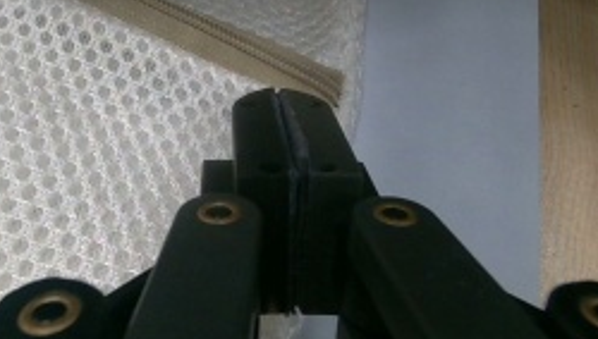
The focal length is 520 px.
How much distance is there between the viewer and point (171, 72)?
0.343ft

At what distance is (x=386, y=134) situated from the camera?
12.4cm

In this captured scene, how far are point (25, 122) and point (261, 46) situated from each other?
0.053 meters

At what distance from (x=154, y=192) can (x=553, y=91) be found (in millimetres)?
120

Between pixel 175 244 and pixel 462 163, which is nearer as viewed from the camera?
pixel 175 244

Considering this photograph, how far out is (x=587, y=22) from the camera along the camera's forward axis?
17.2cm

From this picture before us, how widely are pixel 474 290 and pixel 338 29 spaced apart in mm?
85

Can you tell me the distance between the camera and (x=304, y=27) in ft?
0.410

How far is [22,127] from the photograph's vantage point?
0.324 feet

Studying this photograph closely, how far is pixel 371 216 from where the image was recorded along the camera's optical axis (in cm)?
6.9

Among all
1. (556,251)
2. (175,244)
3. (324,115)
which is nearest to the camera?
(175,244)

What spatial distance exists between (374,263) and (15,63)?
8.6 centimetres

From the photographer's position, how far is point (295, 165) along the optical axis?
0.076 metres

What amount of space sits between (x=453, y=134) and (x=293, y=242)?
66 millimetres

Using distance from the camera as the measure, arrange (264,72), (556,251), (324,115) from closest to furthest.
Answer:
(324,115) < (264,72) < (556,251)

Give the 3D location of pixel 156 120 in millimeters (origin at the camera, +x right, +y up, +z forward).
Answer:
(-29, 10, 102)

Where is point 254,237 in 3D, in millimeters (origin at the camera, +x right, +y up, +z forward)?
(-6, -8, 64)

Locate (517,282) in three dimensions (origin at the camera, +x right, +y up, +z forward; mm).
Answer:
(45, -23, 114)

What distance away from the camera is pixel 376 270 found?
63 mm

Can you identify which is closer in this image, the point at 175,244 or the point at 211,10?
the point at 175,244

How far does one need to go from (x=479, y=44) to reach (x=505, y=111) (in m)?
0.021

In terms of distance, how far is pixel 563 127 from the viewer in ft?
0.499
